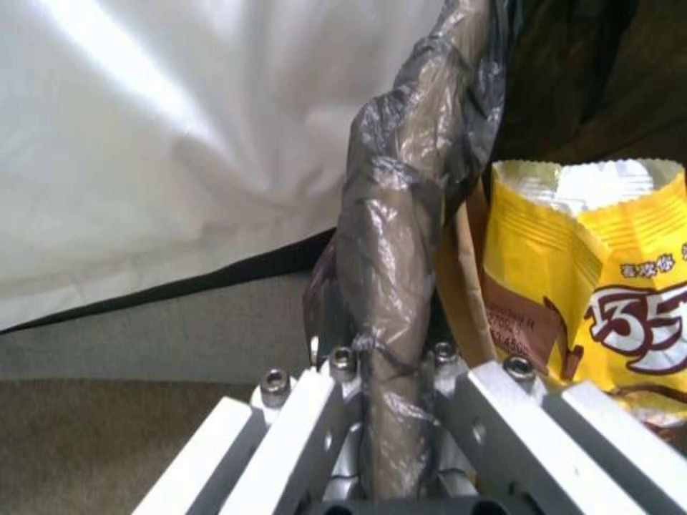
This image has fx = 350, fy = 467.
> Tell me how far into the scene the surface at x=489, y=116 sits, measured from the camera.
0.124 m
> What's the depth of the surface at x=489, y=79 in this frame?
0.122 m
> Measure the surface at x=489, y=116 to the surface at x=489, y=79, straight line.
0.009 m
